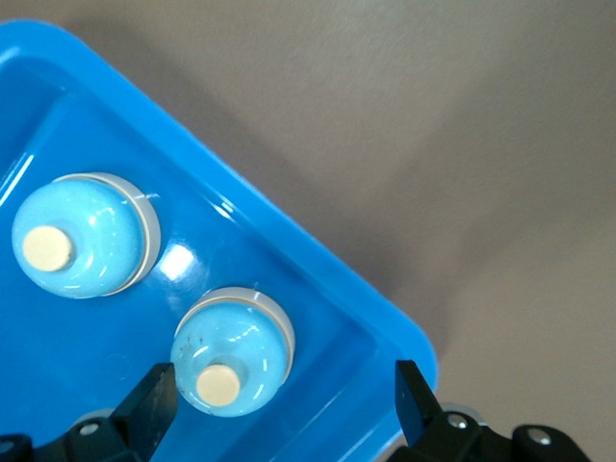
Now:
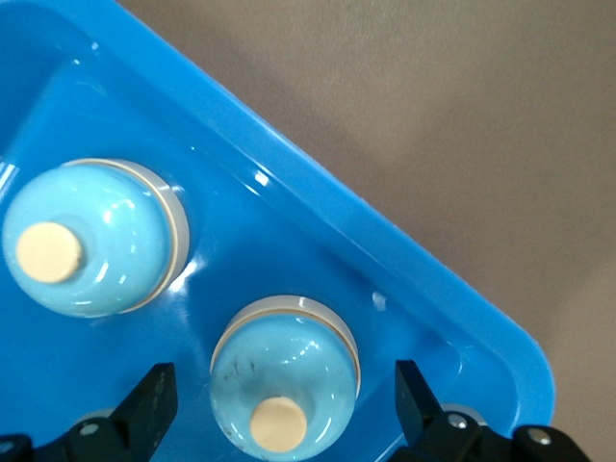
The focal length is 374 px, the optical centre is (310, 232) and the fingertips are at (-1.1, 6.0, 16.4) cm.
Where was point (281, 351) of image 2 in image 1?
[227, 331]
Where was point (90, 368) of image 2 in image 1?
[79, 338]
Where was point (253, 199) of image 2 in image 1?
[212, 211]
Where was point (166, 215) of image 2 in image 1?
[140, 219]
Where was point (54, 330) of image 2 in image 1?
[50, 307]
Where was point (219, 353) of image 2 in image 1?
[180, 329]
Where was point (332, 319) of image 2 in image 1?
[272, 308]
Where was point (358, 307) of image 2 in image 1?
[296, 300]
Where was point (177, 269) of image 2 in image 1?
[150, 262]
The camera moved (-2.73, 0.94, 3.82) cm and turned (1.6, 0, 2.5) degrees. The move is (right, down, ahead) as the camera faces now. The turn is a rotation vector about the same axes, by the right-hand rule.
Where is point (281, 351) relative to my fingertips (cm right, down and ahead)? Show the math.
In image 1: (227, 331)
Lens distortion: small
Corrected for the turn = (227, 331) rotated by (-1.6, 0, -2.5) degrees = (231, 346)
Parallax in x = 231 − 281 = -50 px
Pixels from centre = 231 − 310 = -79 px
Depth = (focal length × move right − pixels from centre × move ahead) ÷ parallax = (374 × (-2.73) − (-79) × 3.82) ÷ (-50) = (-1021.02 − (-301.78)) ÷ (-50) = -719.24 ÷ (-50) = 14.4 cm
Right of the camera = (x − centre x) × depth ÷ focal length = (281 − 310) × 14.4 ÷ 374 = -1.1 cm
Down from the camera = (y − centre y) × depth ÷ focal length = (351 − 232) × 14.4 ÷ 374 = 4.6 cm
Offset = (right, down, depth) − fingertips = (-1.1, 4.6, 14.4) − (-1.1, 6.0, 16.4) = (0.0, -1.4, -2.0) cm
Between the fingers? maybe
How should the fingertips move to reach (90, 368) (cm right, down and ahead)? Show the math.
In image 1: (79, 338)
Lens distortion: small
Corrected for the turn = (79, 338) rotated by (-1.6, 0, -2.5) degrees = (82, 359)
Parallax in y = 359 − 368 = -9 px, too small to triangulate
Estimated depth ≈ 17.2 cm
Right of the camera = (x − centre x) × depth ÷ focal length = (90 − 310) × 17.2 ÷ 374 = -10.1 cm
Down from the camera = (y − centre y) × depth ÷ focal length = (368 − 232) × 17.2 ÷ 374 = 6.3 cm
Offset = (right, down, depth) − fingertips = (-10.1, 6.3, 17.2) − (-1.1, 6.0, 16.4) = (-9.0, 0.3, 0.8) cm
Between the fingers? no
